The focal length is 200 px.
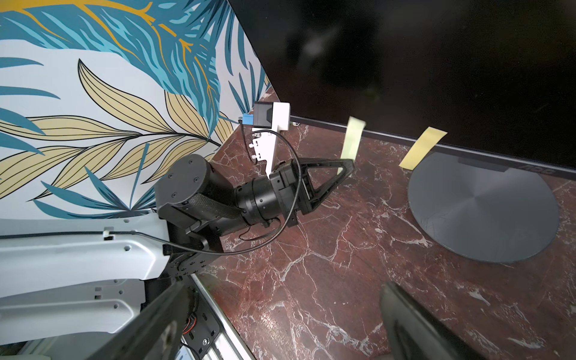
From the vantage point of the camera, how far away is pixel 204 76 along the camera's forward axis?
22.67 inches

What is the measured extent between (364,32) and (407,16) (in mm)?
33

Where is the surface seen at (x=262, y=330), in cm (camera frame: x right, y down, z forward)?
(-4.0, 27.4, 38.7)

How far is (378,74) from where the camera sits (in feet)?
0.65

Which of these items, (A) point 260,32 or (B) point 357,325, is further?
(B) point 357,325

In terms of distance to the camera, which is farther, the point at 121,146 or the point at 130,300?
the point at 121,146

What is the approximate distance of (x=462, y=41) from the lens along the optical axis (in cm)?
14.5

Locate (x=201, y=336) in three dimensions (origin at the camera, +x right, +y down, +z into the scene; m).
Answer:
(-0.165, 0.302, 0.410)

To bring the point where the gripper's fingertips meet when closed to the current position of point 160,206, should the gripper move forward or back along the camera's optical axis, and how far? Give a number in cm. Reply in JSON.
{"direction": "forward", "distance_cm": 11.2}

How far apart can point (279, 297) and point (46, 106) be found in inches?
22.33

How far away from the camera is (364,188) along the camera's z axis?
43.5 centimetres

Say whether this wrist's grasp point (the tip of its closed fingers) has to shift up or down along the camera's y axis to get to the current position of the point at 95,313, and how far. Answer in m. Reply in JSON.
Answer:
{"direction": "down", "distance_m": 0.111}

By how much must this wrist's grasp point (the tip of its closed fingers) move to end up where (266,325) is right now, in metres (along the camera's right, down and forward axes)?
(-0.033, 0.215, 0.293)

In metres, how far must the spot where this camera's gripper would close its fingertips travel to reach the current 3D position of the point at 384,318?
0.05

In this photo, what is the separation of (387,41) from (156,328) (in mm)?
226

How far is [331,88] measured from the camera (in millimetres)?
245

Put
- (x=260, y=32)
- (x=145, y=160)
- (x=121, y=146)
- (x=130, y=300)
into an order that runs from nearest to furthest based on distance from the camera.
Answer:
(x=260, y=32) → (x=130, y=300) → (x=121, y=146) → (x=145, y=160)

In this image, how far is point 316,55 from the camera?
214mm

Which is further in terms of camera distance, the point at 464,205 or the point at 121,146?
the point at 121,146

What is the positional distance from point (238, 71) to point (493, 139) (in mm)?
632

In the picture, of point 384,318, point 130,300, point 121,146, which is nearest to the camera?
point 384,318

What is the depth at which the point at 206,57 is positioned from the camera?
0.56 meters

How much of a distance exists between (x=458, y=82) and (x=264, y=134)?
19.5cm

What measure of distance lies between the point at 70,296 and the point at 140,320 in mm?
288

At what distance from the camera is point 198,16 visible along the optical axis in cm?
50.4

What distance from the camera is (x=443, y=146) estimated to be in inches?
9.44

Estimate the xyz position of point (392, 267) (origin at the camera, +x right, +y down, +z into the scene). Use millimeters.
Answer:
(194, 150, 359)
